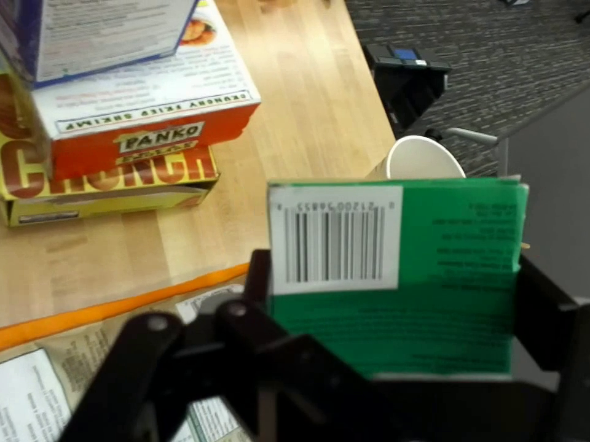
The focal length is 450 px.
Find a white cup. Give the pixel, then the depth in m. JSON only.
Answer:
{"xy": [427, 161], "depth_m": 0.398}

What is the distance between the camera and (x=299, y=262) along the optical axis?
0.15 metres

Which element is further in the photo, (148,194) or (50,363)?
(148,194)

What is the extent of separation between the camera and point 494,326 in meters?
0.15

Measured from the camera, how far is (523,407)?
0.09 metres

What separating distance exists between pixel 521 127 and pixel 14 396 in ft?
6.75

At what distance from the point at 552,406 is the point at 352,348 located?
3.38 inches

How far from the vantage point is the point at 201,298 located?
31.6 cm

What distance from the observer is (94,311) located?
294 mm

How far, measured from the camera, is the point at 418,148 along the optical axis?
387 mm

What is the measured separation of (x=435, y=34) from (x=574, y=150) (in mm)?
1202

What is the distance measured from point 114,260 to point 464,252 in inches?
10.78

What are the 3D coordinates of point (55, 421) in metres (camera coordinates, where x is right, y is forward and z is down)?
(-0.132, 0.253, 0.111)

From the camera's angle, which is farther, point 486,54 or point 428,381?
point 486,54

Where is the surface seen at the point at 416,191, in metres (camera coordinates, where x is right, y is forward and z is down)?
(0.039, 0.143, -0.009)

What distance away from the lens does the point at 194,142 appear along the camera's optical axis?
1.062 feet

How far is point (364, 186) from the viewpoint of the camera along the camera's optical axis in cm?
14.4

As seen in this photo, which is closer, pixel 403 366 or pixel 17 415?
pixel 403 366
